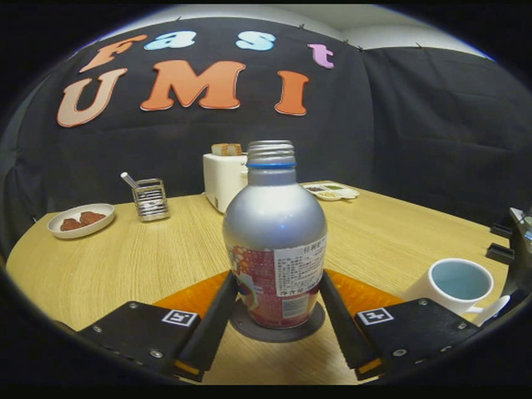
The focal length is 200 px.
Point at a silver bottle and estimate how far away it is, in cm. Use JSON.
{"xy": [274, 221], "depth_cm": 9.7}
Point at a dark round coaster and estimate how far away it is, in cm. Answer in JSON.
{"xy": [270, 335], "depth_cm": 12.8}
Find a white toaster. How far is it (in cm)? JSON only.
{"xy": [224, 167], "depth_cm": 38.6}
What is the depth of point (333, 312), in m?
0.09
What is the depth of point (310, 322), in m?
0.14
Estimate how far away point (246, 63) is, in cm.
49.8
